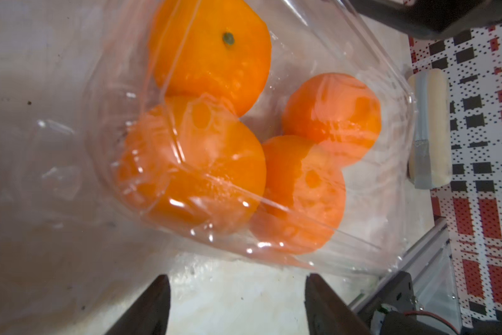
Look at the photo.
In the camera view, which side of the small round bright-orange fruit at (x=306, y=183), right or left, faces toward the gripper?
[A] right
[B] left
B
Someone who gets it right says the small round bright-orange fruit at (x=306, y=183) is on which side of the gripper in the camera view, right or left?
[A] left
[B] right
B
